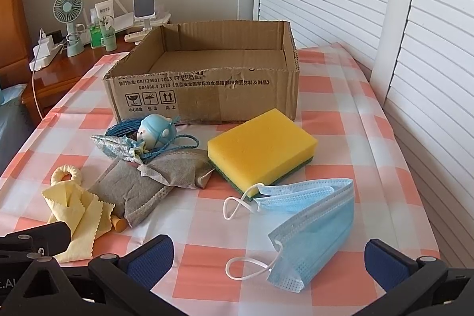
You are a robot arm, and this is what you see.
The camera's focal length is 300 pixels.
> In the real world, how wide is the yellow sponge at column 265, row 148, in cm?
Roughly 10 centimeters.
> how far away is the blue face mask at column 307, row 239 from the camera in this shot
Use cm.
Roughly 23 centimeters.
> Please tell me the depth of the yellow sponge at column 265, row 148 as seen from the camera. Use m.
Roughly 0.30 meters.
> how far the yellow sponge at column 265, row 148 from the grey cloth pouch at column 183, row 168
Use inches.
Roughly 3 inches.
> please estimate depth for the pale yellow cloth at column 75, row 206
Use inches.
Roughly 10 inches.
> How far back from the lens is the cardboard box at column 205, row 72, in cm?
Roughly 33 centimeters.
